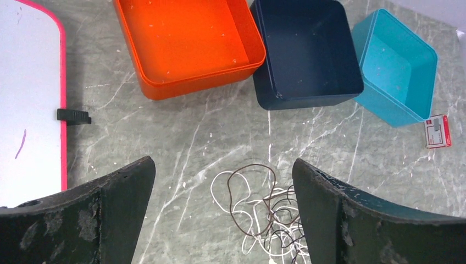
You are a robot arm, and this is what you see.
Prompt: Would the hand remain short of the small black clip following a 57mm forward move along its axis? True or false?
Response: True

Prompt: Work out how far left or right the small black clip is from the claw. (Unit: millimetres) Digits only. Count right as positive.
Response: -175

